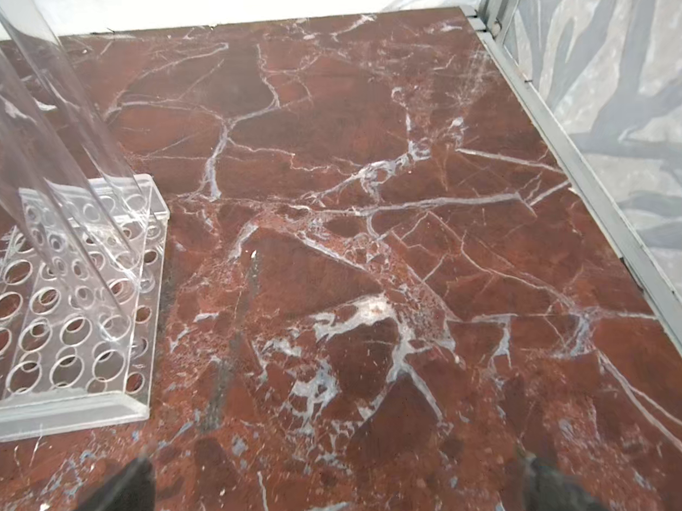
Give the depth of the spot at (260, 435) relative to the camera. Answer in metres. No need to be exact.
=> approximately 0.19m
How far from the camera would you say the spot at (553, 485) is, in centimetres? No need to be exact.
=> approximately 8cm
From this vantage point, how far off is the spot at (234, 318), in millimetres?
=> approximately 222mm
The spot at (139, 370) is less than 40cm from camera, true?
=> yes
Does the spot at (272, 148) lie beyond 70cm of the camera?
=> no
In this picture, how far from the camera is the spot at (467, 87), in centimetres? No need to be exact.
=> approximately 35cm
